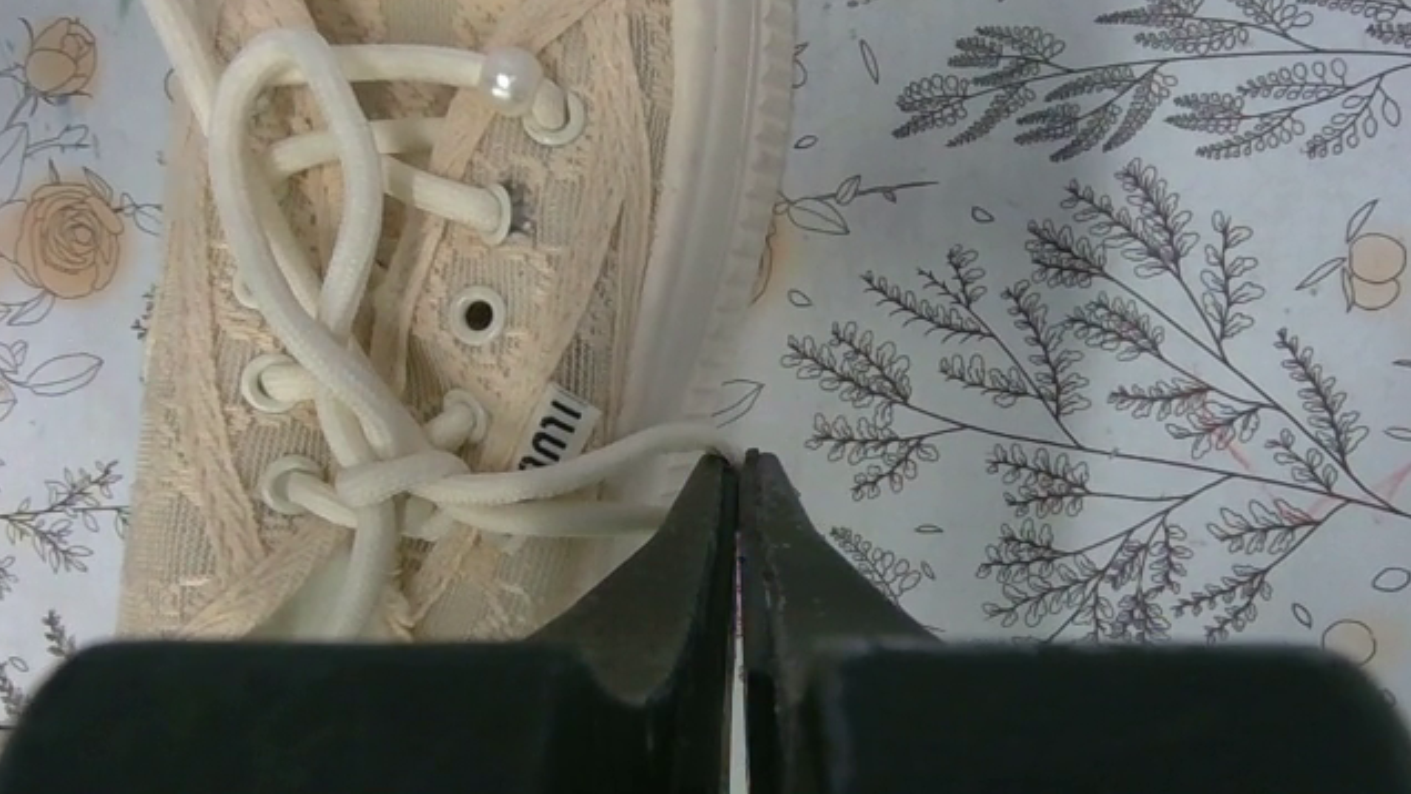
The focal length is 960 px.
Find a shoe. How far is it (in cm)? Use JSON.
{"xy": [504, 280], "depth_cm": 14.0}
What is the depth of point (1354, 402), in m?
0.170
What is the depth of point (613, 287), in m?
0.142
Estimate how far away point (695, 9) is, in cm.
14.4
